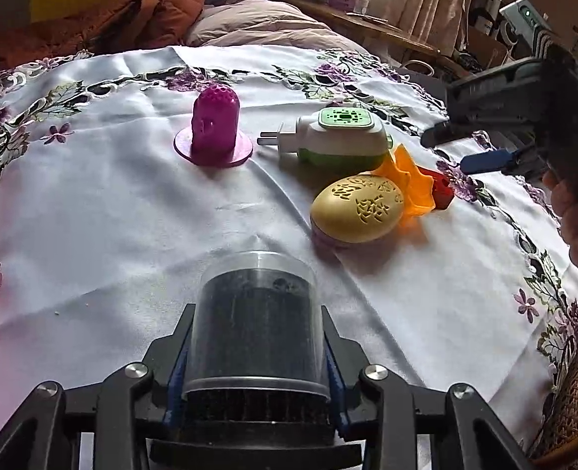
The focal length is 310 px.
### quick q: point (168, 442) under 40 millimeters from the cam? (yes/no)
no

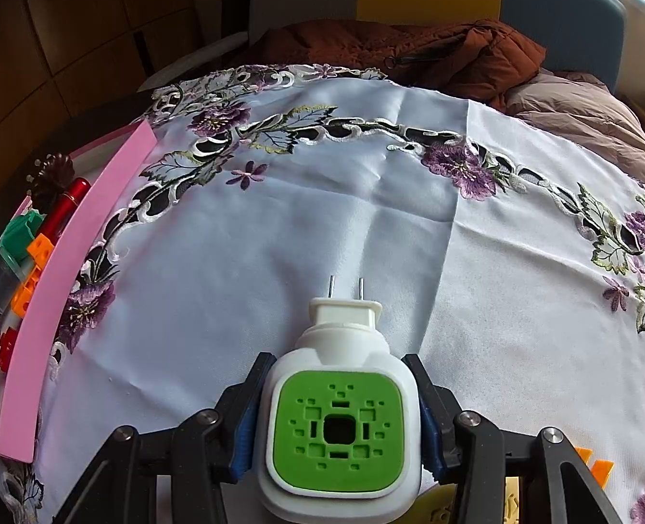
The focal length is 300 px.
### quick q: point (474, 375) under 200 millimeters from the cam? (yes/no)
yes

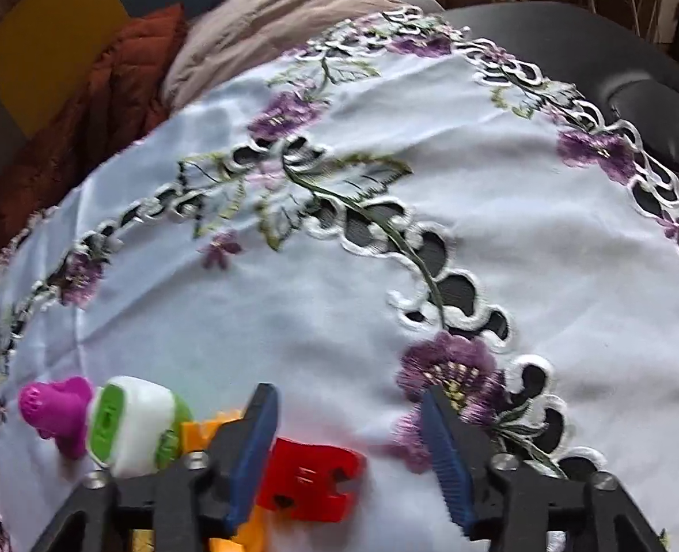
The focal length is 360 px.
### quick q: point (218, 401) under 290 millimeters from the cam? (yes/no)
yes

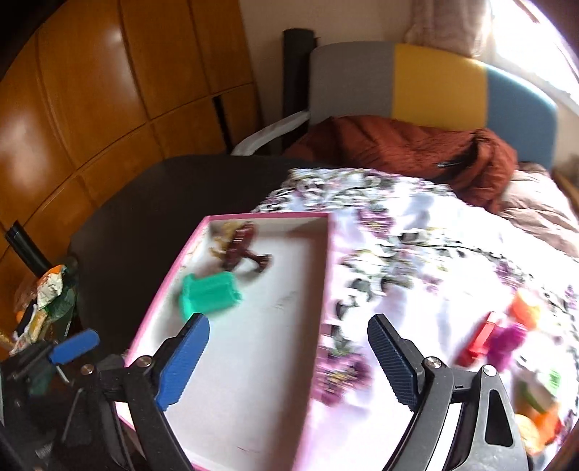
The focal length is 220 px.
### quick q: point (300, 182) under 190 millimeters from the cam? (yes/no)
no

